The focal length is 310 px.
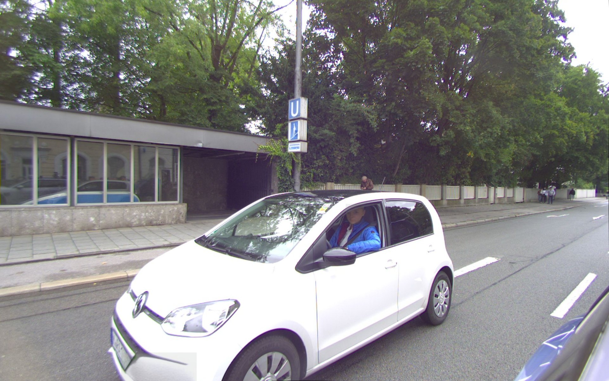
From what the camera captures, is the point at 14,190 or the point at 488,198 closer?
the point at 14,190

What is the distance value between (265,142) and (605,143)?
41660 mm

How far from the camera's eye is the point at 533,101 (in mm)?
17457

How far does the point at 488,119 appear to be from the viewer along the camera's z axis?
48.4 ft

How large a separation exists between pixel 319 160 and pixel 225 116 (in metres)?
4.59

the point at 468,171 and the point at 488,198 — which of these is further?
the point at 488,198

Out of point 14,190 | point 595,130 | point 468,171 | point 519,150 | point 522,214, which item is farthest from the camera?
point 595,130

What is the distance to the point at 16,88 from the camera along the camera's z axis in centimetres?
904

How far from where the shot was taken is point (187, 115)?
13013 mm

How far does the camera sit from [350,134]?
1400cm

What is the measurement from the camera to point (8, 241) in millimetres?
6985

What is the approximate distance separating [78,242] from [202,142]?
4.28 metres

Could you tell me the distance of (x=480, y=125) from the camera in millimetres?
16420

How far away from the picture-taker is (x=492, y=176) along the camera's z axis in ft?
93.9

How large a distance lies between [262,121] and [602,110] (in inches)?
1607

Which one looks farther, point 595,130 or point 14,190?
point 595,130

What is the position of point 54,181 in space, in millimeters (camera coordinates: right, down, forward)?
(-8719, -169, 11165)

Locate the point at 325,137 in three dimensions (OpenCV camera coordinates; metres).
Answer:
(1.04, -1.96, 13.03)

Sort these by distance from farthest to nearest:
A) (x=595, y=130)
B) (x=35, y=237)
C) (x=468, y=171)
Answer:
(x=595, y=130) > (x=468, y=171) > (x=35, y=237)

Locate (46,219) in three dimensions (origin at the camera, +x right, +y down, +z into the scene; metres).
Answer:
(-6.41, 0.78, 7.95)

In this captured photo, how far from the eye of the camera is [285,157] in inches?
472

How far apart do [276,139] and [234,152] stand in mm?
1759

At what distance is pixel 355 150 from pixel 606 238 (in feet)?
29.5
